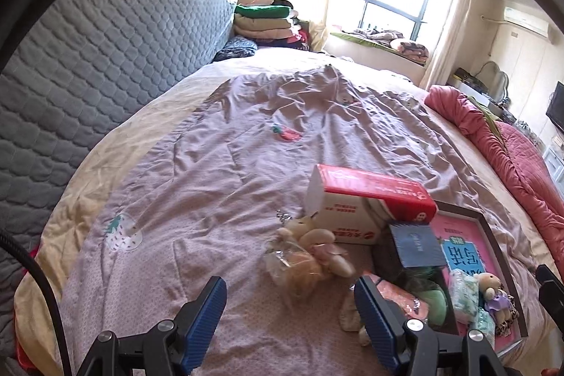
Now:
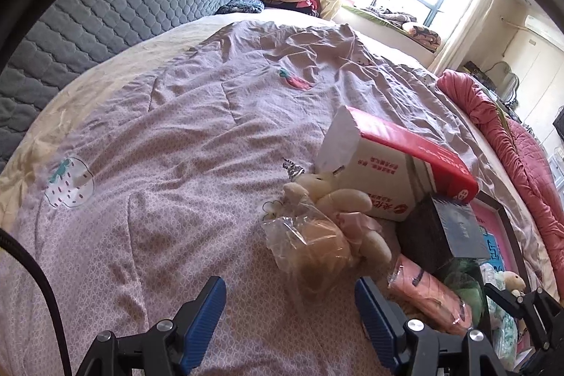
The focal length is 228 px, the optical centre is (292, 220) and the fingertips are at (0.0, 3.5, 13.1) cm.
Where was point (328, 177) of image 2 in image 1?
[307, 220]
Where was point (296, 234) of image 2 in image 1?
[283, 261]
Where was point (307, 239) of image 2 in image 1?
[291, 263]
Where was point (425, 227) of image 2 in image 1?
[386, 247]
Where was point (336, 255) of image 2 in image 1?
[310, 272]
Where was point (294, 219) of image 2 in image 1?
[283, 251]
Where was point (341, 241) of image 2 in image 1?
[314, 263]
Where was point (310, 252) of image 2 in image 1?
[293, 272]
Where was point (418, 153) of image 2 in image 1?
[373, 194]
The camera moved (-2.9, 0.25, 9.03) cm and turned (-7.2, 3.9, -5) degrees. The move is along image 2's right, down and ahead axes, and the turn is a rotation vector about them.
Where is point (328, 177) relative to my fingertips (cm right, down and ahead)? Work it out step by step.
Match in image 1: (307, 220)
Lens distortion: small
Corrected for the turn = (307, 220) rotated by (7.2, -3.9, 5) degrees = (293, 192)
Disparity in x = 293 - 328 = -35 px
Pixels from centre = 293 - 292 = 1 px
Depth = (focal length * move right - pixels from centre * move ahead) / disparity = (228 * (-2.9) - 1 * 9.03) / (-35) = (-661.2 - 9.03) / (-35) = -670.23 / (-35) = 19.1 cm
Right of the camera: about 3.2 cm
Down from the camera: about -3.7 cm
From the fingertips = (right, down, depth) - fingertips = (3.2, -3.7, 19.1) - (0.0, 3.5, 13.1) = (3.2, -7.2, 6.0) cm
Would closing now pinch that exact spot? no
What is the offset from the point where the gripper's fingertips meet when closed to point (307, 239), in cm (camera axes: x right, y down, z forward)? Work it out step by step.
Match in image 1: (291, 263)
Lens distortion: small
Corrected for the turn = (291, 263) rotated by (7.2, -3.9, 5) degrees = (273, 233)
Disparity in x = 273 - 307 = -34 px
Pixels from centre = 273 - 292 = -19 px
Depth = (focal length * move right - pixels from centre * move ahead) / disparity = (228 * (-2.9) - (-19) * 9.03) / (-34) = (-661.2 - (-171.57)) / (-34) = -489.63 / (-34) = 14.4 cm
Right of the camera = (x - centre x) * depth / focal length = (307 - 292) * 14.4 / 228 = 0.9 cm
Down from the camera = (y - centre y) * depth / focal length = (239 - 220) * 14.4 / 228 = 1.2 cm
From the fingertips = (right, down, depth) - fingertips = (0.9, 1.2, 14.4) - (0.0, 3.5, 13.1) = (0.9, -2.3, 1.3) cm
Would closing now pinch that exact spot? no
